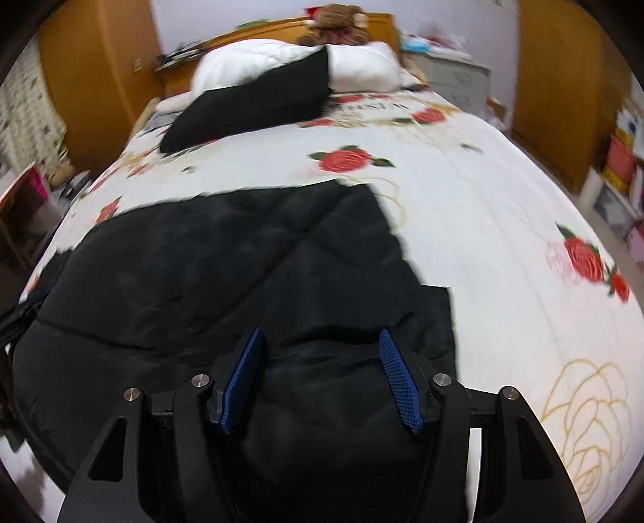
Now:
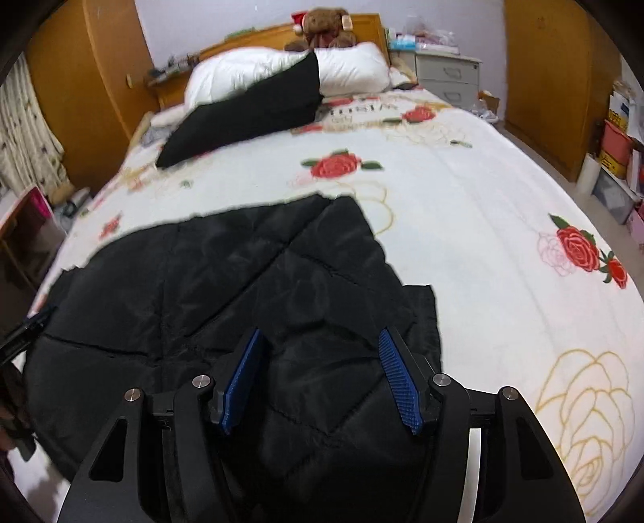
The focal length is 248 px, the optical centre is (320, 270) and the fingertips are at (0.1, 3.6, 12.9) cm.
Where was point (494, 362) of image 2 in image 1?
[498, 365]
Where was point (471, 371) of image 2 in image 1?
[476, 373]
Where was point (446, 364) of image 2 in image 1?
[461, 367]
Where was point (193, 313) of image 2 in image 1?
[199, 307]
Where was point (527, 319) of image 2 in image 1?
[534, 325]
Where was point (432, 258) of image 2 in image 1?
[435, 258]
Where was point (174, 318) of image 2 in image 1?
[177, 311]
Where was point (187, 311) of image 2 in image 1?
[192, 305]
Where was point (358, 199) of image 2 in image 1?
[373, 193]
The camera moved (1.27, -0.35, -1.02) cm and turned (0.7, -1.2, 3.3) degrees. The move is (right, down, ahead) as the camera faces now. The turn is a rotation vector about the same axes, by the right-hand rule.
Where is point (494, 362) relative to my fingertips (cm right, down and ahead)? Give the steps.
In image 1: (498, 365)
Lens distortion: too large to triangulate
Estimated depth ≈ 14.8 cm
Right of the camera ≈ 13.6 cm
Down from the camera ≈ 7.2 cm
Offset = (right, down, depth) - fingertips = (13.6, 7.2, 14.8) - (0.1, 3.6, 12.9) = (13.5, 3.6, 1.9) cm
Would the fingertips close on that exact spot? no
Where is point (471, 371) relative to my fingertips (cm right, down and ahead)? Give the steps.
In image 1: (476, 373)
Lens distortion: too large to triangulate
Estimated depth ≈ 15.0 cm
Right of the camera ≈ 11.3 cm
Down from the camera ≈ 7.6 cm
Offset = (right, down, depth) - fingertips = (11.3, 7.6, 15.0) - (0.1, 3.6, 12.9) = (11.2, 4.0, 2.1) cm
Would the fingertips close on that exact spot? no
